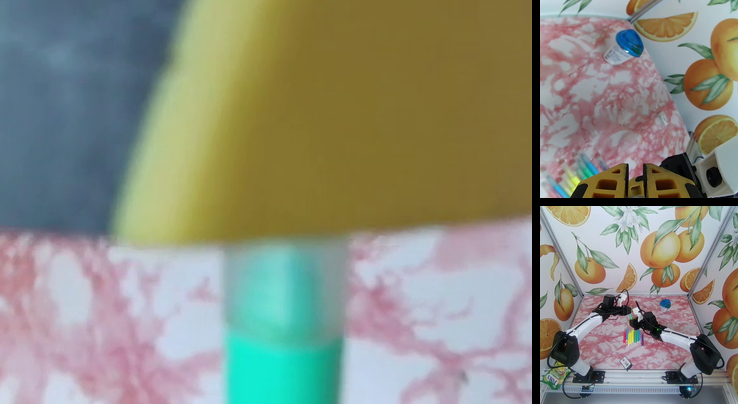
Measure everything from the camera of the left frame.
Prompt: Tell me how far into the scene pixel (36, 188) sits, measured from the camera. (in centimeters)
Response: Its depth is about 3.1 cm.

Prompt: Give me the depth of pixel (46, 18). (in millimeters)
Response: It's 29 mm away.

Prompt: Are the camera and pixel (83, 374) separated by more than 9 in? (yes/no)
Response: yes

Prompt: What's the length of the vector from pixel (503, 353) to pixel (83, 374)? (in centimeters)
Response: 27.2 cm or so.

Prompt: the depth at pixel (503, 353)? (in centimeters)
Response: 24.8 cm from the camera.

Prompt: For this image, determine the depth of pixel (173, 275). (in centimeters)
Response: I'd estimate 37.0 cm.

